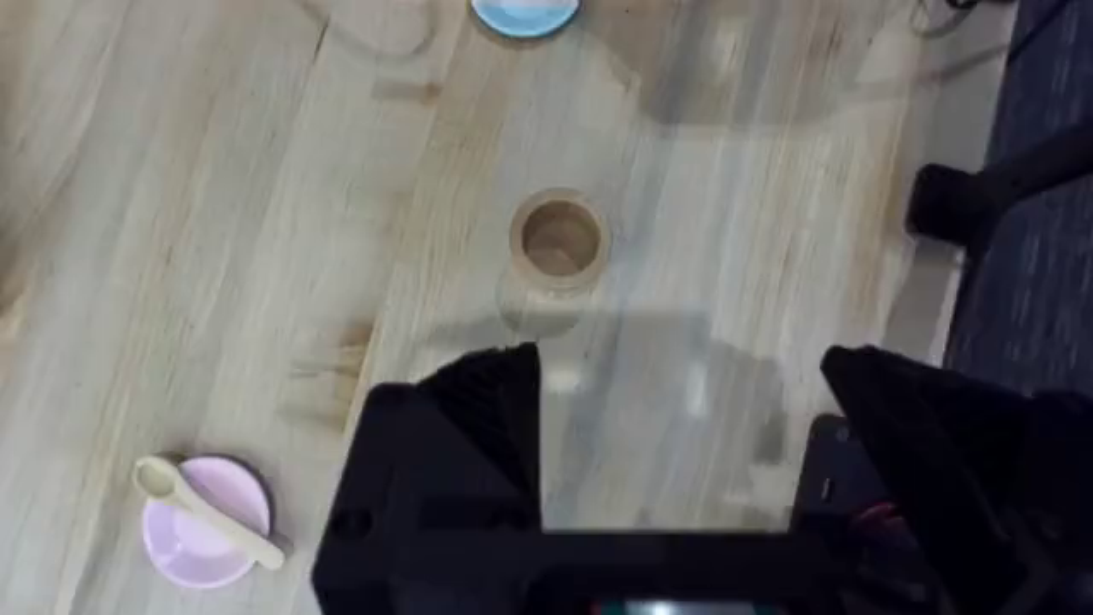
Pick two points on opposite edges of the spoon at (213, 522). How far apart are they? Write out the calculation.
Actual span ≈ 10.5 cm
Opposite edges: (136, 461), (270, 568)
Span in pixels = √((270 - 136)² + (568 - 461)²) = 171 px
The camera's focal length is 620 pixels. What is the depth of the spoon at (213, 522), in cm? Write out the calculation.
Distance = focal length × actual span / span in pixels = 620 × 10.5 / 171 = 38.1 cm
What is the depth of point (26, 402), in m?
0.40
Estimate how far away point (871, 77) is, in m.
0.41
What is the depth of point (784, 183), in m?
0.41
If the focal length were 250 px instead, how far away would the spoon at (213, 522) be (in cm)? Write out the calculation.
Distance = focal length × actual span / span in pixels = 250 × 10.5 / 171 = 15.4 cm
